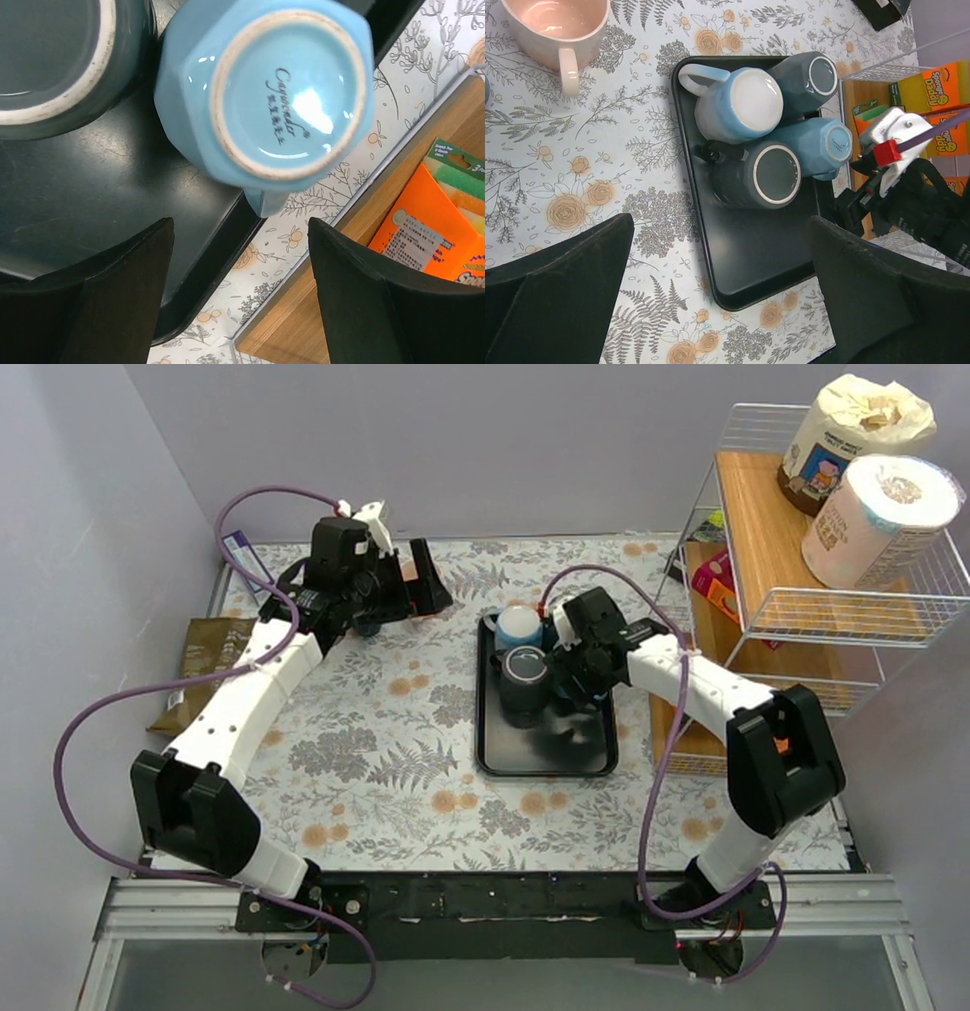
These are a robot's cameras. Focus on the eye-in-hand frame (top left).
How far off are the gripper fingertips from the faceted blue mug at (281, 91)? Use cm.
8.2 cm
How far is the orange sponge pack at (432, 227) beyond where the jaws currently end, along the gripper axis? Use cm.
2.7 cm
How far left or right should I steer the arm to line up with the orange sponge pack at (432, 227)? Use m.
0.131 m right
